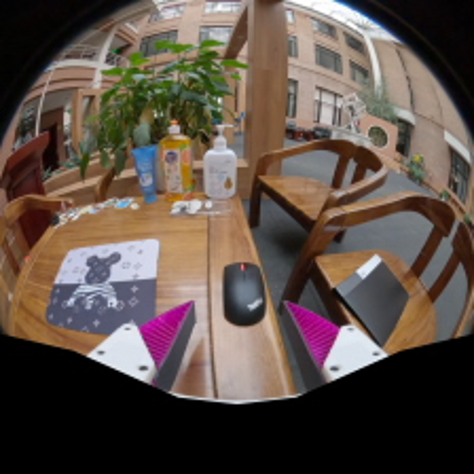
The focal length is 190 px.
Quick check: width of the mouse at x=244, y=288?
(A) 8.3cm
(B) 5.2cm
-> (B)
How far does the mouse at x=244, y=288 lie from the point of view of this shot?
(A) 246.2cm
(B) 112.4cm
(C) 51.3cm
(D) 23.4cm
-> (D)
